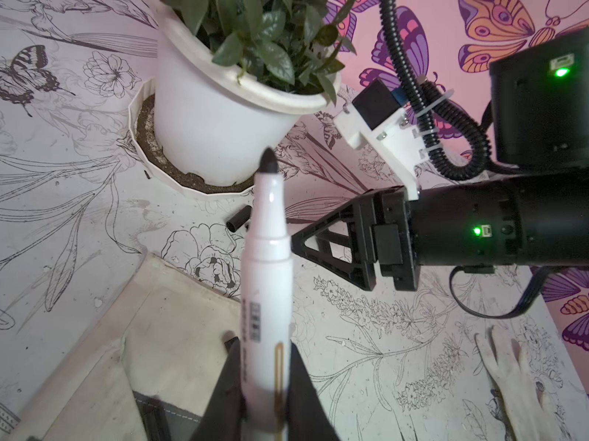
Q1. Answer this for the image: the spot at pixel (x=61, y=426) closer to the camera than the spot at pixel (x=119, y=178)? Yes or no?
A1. yes

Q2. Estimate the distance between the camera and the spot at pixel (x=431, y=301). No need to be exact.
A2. 411 mm

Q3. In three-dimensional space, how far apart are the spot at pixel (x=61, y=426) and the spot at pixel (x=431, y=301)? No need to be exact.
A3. 443 mm

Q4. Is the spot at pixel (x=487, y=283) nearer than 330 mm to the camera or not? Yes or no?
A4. no

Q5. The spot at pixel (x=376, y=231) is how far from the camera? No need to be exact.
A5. 183 mm

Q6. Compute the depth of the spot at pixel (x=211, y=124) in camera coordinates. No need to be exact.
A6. 194 mm

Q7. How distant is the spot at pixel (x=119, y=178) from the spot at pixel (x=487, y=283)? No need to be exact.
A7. 631 mm

